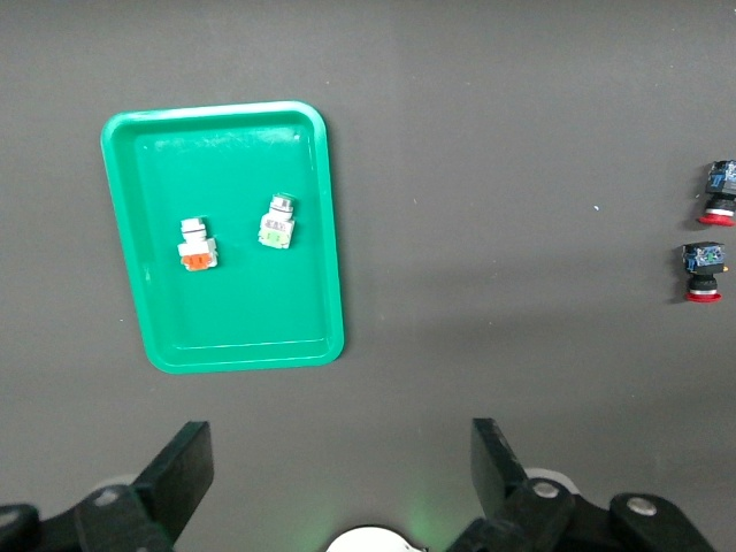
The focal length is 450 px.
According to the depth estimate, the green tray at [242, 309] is 59.7cm from the camera.
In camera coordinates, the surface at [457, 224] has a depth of 57.2cm.
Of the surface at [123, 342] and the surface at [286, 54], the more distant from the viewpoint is the surface at [123, 342].
